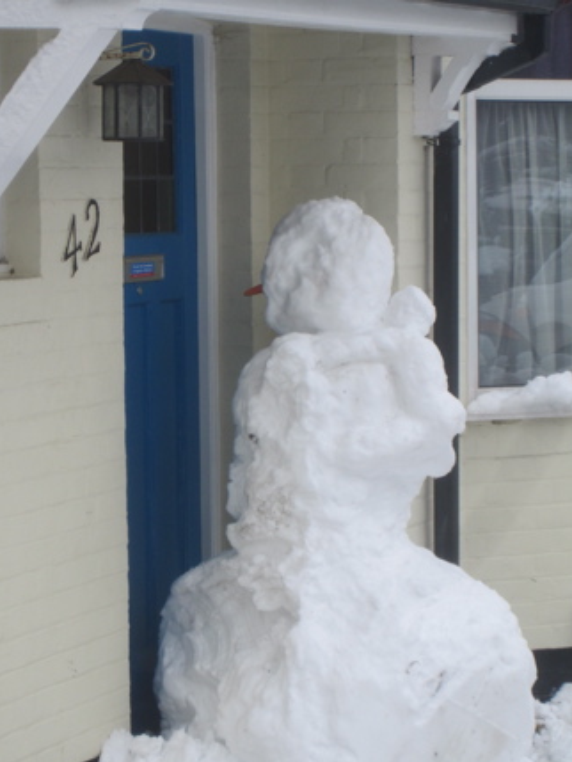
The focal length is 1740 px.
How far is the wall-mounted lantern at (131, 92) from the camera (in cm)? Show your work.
Edges: (138, 42), (138, 141)
Physical size ~ 34.8 cm
Size in the image = 141 - 42 = 99 px
Depth = focal length * physical size / size in the image = 1740 * 34.8 / 99 = 611.6 cm
